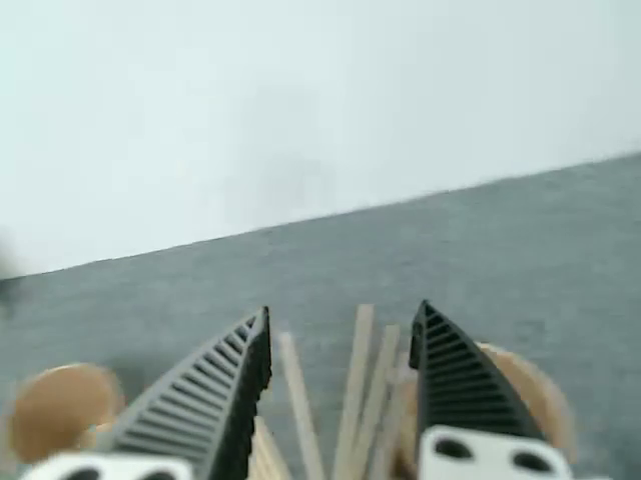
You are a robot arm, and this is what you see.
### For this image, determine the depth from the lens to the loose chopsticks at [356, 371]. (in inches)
15.6 inches.

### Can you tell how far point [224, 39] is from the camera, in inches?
14.2 inches.

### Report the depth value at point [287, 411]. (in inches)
14.7 inches.

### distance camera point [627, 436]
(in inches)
13.8 inches.

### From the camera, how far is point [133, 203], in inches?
18.1 inches.

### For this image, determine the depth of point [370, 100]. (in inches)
16.8 inches.

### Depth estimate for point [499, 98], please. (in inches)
18.1 inches.

